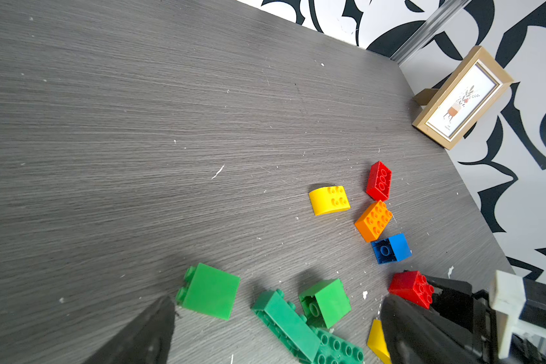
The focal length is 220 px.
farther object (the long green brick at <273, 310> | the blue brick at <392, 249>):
the blue brick
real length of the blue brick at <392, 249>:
5 cm
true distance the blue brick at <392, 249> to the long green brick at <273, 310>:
20 cm
